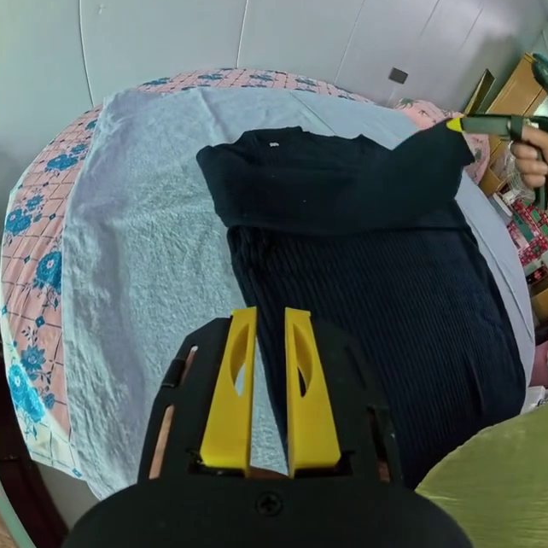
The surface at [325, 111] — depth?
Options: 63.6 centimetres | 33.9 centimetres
63.6 centimetres
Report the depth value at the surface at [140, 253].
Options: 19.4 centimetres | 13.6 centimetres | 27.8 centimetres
27.8 centimetres
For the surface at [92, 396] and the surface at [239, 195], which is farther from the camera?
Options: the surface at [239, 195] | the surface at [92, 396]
the surface at [239, 195]
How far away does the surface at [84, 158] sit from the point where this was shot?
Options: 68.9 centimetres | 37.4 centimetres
37.4 centimetres
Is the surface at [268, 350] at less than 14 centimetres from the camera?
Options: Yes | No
No
